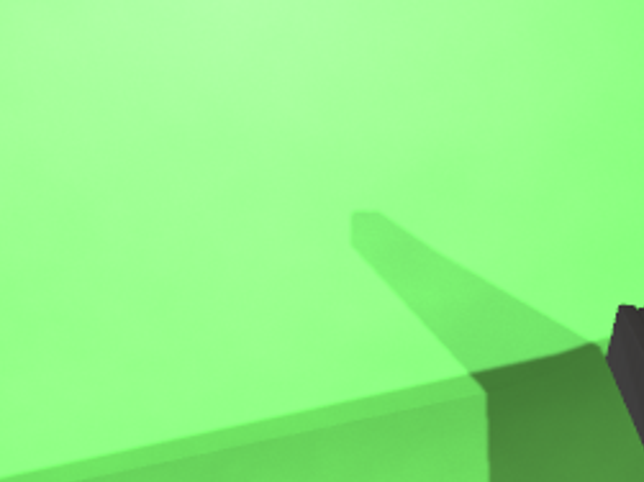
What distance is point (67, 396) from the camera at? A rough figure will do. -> Maybe 25 centimeters.
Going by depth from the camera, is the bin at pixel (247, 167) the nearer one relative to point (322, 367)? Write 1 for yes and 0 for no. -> 1
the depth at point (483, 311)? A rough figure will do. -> Its depth is about 23 centimeters.
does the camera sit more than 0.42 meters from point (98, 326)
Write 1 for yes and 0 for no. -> 0
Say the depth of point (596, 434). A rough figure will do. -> Depth: 22 centimeters.
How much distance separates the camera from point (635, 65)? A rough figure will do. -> Maybe 19 centimeters.
